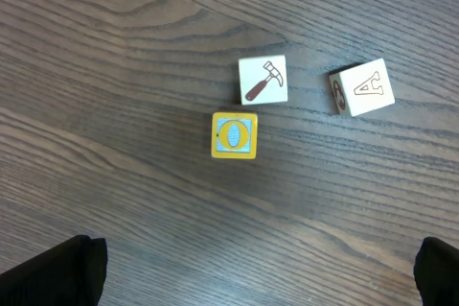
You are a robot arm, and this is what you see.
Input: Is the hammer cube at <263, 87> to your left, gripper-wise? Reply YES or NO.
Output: NO
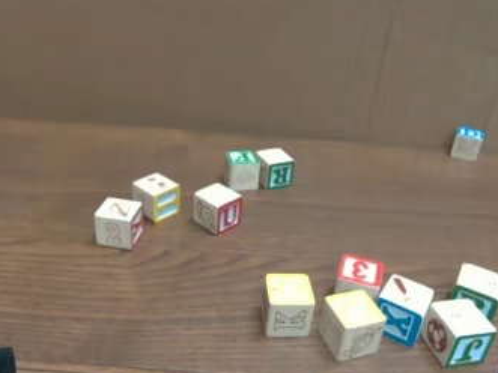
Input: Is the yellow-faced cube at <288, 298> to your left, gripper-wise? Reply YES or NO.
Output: NO
